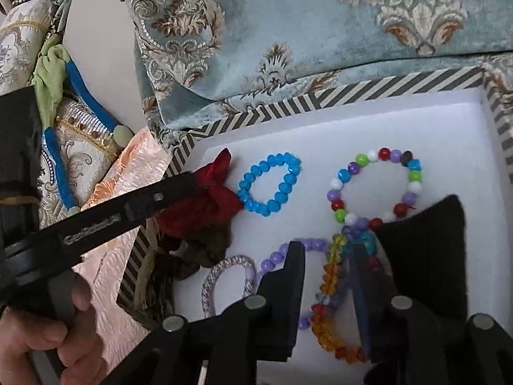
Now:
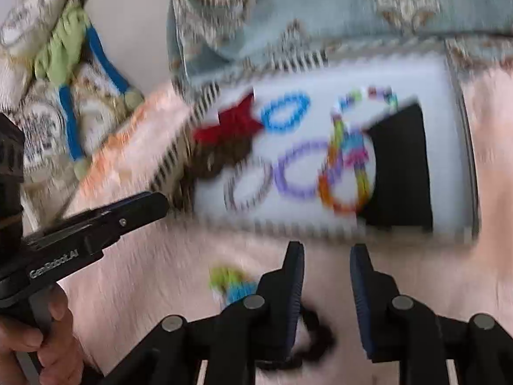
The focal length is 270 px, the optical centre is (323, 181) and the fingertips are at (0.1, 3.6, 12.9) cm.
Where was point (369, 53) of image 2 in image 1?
[376, 91]
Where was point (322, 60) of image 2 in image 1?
[313, 104]
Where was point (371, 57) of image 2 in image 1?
[380, 96]
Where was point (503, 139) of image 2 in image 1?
out of view
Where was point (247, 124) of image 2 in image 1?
[223, 201]
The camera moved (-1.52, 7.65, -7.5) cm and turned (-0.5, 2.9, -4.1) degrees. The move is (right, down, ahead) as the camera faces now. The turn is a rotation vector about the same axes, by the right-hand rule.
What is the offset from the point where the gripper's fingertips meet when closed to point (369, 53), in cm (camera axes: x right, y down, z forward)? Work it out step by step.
Same point in image 1: (376, 91)
Lens distortion: too large to triangulate
Depth by eye ≈ 29.0 cm
Right of the camera ≈ 5.4 cm
Down from the camera ≈ -15.0 cm
From the fingertips = (right, down, depth) - fingertips = (5.4, -15.0, 29.0) - (0.1, 3.6, 12.9) = (5.3, -18.6, 16.1) cm
Is that point where the fingertips would close? no
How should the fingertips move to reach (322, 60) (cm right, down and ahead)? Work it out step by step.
Same point in image 1: (313, 104)
Lens distortion: too large to triangulate
Depth by eye ≈ 31.2 cm
Right of the camera ≈ -0.1 cm
Down from the camera ≈ -15.0 cm
From the fingertips = (right, down, depth) - fingertips = (-0.1, -15.0, 31.2) - (0.1, 3.6, 12.9) = (-0.2, -18.6, 18.3) cm
Is that point where the fingertips would close? no
